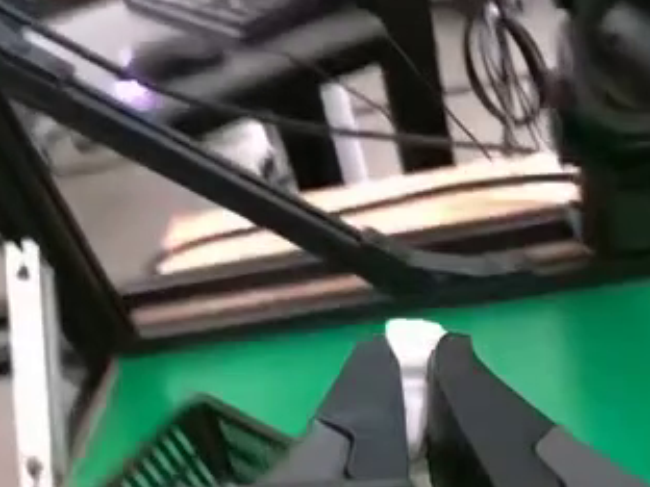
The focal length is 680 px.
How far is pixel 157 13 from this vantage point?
0.873 metres

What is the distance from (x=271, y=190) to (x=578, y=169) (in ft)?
0.600

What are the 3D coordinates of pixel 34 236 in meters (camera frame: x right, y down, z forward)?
(-0.171, -0.004, 0.410)

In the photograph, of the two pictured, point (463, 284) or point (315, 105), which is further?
point (315, 105)

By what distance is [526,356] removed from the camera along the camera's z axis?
383 millimetres

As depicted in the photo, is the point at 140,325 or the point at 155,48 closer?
the point at 140,325

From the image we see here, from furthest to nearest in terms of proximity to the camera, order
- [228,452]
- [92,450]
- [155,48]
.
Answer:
[155,48] → [92,450] → [228,452]

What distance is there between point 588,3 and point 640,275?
19.5 cm

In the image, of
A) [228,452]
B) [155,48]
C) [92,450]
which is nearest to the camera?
[228,452]

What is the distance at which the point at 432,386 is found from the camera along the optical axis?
0.089m

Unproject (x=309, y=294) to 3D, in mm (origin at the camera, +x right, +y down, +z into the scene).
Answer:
(-10, 35, 461)

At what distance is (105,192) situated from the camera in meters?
2.384

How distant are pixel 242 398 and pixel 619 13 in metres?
0.293

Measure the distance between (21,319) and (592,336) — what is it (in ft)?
1.095

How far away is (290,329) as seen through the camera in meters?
0.453

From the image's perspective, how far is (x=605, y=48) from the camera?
11.00 inches

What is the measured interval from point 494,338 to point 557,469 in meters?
0.350

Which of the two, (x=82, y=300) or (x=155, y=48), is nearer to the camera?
(x=82, y=300)

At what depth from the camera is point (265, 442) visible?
1.054 feet

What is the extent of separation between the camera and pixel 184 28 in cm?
79.9

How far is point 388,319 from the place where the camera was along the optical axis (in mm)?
441

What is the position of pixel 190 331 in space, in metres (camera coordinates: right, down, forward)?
(-0.089, 0.060, 0.461)

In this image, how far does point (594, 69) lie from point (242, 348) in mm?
278
